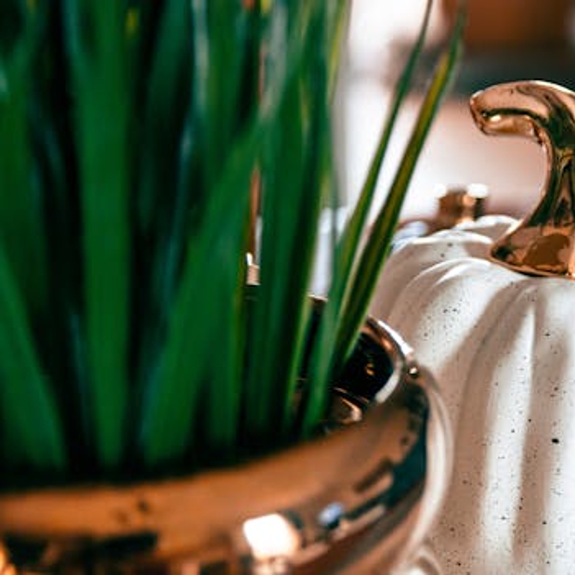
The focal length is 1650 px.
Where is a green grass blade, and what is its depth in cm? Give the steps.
Position in the image: (393, 203)
Edge pixels: (338, 364), (462, 10)
Span in pixels = √((462 − 338)² + (364 − 10)²) = 375 px
Physical span ≈ 8.7 cm
Depth = focal length × physical span ÷ span in pixels = 1650 × 8.7 ÷ 375 = 38.3 cm
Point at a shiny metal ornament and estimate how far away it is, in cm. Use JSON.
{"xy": [569, 187], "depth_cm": 50.5}
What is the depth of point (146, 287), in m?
0.340
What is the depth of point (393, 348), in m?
0.385
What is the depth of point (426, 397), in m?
0.370
